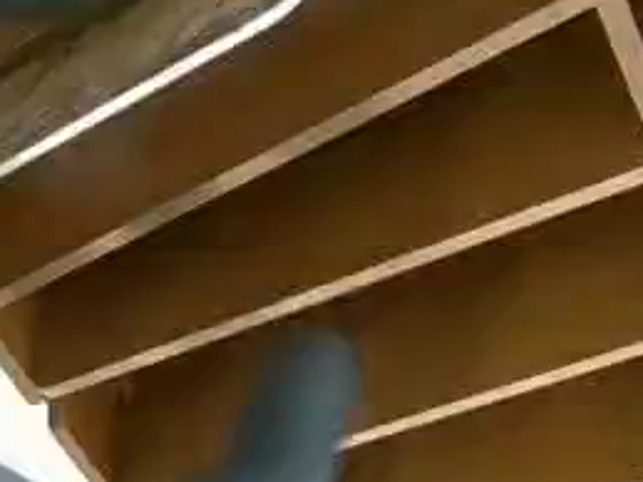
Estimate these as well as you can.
(1) Report the depth value at the spot at (425,16). Report lengths in mm.
Solution: Approx. 152mm.
(2) hey which is further back, the spot at (368,453) or the spot at (410,232)
Solution: The spot at (368,453).
(3) camera to the spot at (497,463) distance pls
Report lengths in mm.
Solution: Approx. 189mm.
(4) Range to the spot at (482,473)? Report lengths in mm.
Solution: Approx. 190mm.
(5) how far apart the spot at (425,16) and the spot at (368,453)
Report lengths in mm.
Solution: Approx. 83mm.
(6) depth of the spot at (209,411)
Report lengths in mm.
Solution: Approx. 188mm.
(7) The spot at (515,110) — depth? Report lengths in mm.
Solution: Approx. 165mm.
(8) distance the spot at (209,411) and the spot at (410,232)
Report lengths in mm.
Solution: Approx. 52mm.
